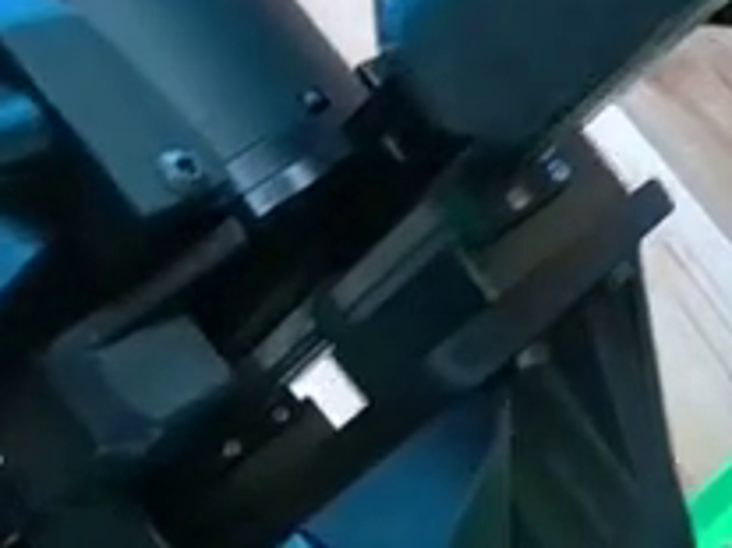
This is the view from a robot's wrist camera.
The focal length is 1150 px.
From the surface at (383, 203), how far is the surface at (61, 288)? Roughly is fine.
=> 0.03 meters
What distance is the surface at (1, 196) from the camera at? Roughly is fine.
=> 0.11 meters
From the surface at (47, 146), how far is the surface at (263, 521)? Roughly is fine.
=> 0.04 meters
